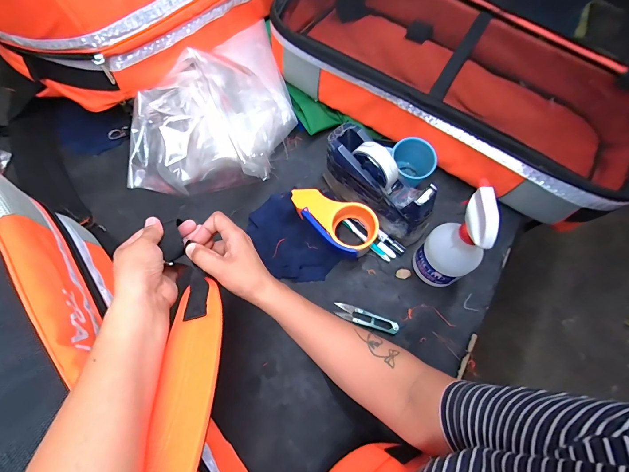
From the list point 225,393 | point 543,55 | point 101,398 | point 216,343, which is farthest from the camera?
point 543,55

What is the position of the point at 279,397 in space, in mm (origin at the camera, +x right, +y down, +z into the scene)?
(-51, 236, 450)

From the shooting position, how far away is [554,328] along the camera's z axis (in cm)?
130.2

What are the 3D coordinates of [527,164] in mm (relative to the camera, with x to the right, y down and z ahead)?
(344, -116, 498)

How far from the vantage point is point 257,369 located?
0.459 metres

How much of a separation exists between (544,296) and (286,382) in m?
1.368

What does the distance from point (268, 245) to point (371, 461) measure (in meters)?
0.333

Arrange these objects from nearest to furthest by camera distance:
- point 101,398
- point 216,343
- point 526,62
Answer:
point 101,398 → point 216,343 → point 526,62

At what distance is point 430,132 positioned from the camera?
1.839 ft

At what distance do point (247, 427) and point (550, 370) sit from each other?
1326mm

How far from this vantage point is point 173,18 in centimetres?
53.5

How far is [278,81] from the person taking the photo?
0.594m

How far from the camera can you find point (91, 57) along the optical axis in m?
0.497

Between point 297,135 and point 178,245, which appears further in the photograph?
point 297,135

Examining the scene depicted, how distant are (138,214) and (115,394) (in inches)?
16.55

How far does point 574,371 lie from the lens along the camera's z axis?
4.012 ft

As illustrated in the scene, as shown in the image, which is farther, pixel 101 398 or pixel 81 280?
pixel 81 280

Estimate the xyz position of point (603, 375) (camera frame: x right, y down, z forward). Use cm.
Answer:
(115.0, 55.3, 122.3)

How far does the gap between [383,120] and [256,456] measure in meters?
0.580

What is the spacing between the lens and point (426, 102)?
20.27 inches

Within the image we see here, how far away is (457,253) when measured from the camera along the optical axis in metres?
0.420

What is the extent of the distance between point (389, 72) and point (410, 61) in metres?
0.047

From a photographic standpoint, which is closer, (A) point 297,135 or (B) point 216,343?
(B) point 216,343
